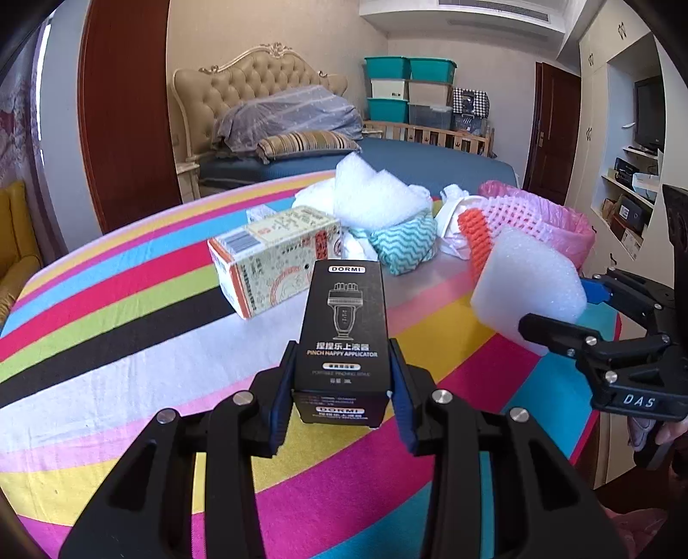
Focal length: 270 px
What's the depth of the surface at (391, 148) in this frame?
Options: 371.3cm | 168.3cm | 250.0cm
168.3cm

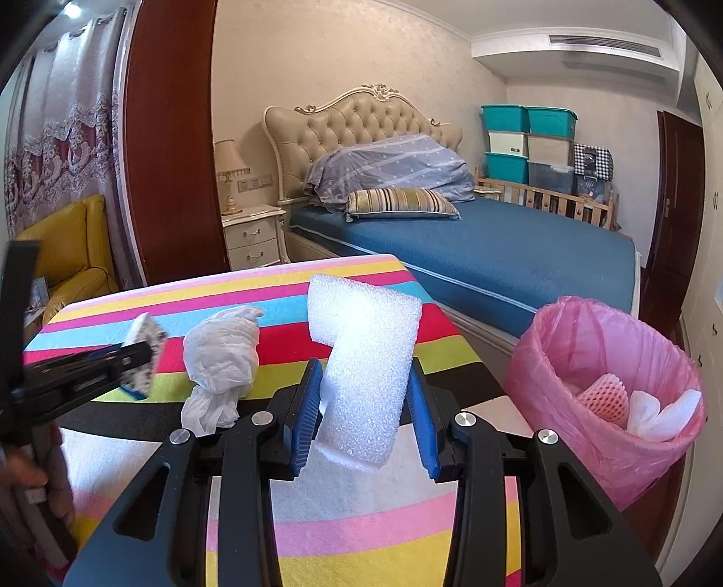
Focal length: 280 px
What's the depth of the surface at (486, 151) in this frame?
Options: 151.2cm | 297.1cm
297.1cm

